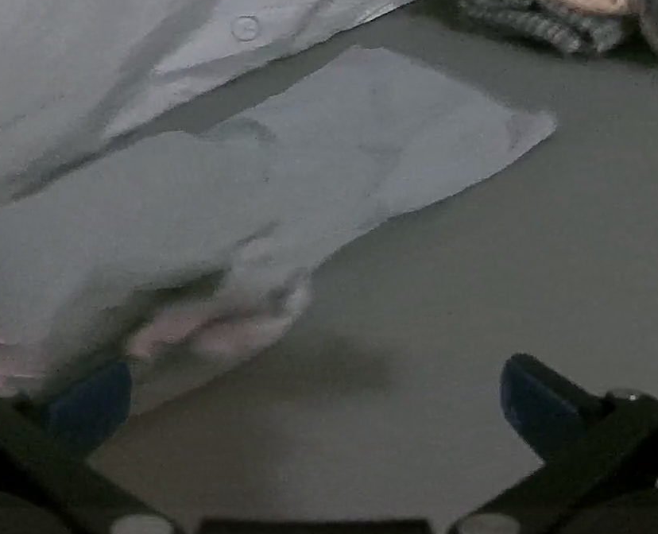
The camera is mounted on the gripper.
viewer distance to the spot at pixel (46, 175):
53.9 cm
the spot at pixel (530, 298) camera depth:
32.0 cm
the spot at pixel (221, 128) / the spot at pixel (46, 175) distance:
18.8 cm
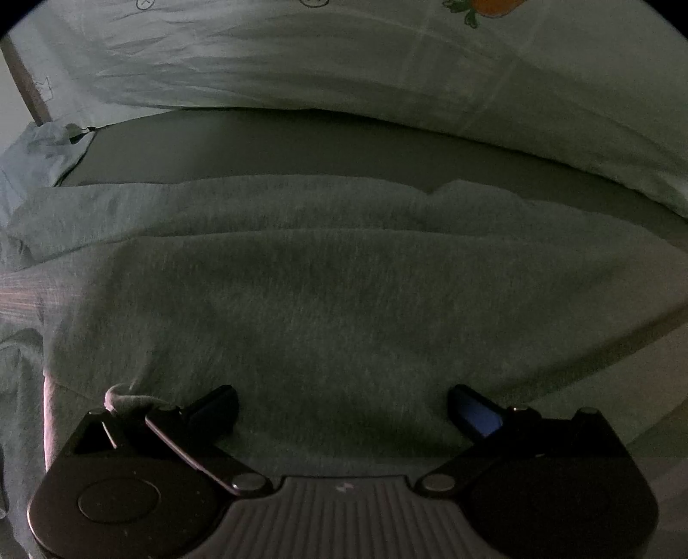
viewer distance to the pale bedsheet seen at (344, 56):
21.7 cm
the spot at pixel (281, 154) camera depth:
25.1 cm
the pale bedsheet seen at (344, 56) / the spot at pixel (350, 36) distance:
2.1 cm
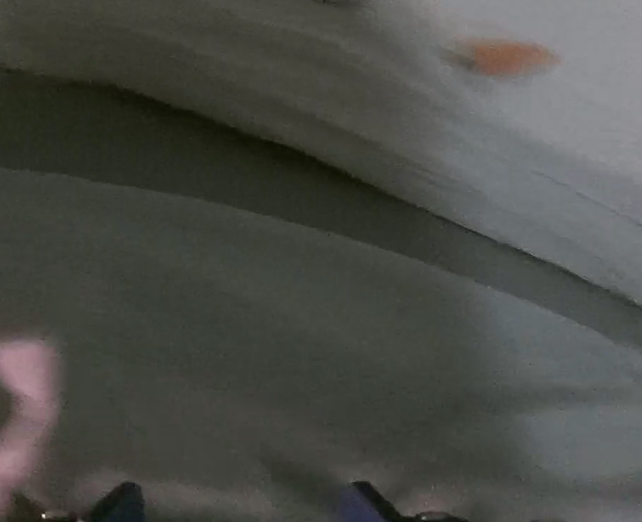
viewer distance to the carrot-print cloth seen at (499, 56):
33.2 cm
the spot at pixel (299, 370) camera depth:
31.0 cm
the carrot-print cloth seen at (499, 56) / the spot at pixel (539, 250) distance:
16.1 cm
